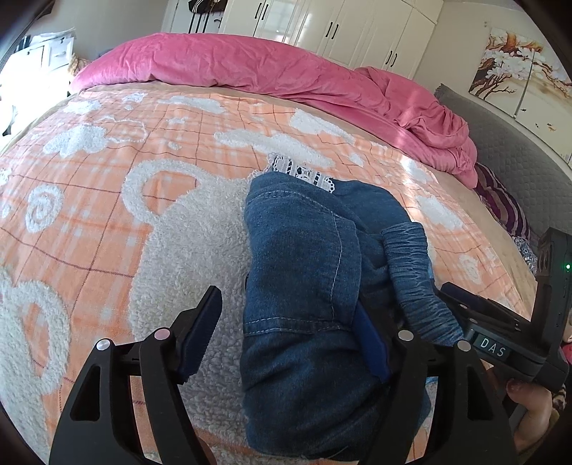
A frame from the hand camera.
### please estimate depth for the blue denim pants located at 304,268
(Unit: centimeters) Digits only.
10.0

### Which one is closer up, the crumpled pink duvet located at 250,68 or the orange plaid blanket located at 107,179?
orange plaid blanket

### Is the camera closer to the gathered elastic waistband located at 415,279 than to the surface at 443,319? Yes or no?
no

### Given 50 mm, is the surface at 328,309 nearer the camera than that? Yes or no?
no

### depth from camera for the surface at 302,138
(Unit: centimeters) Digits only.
35.5

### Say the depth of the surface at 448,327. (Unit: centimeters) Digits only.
8.4

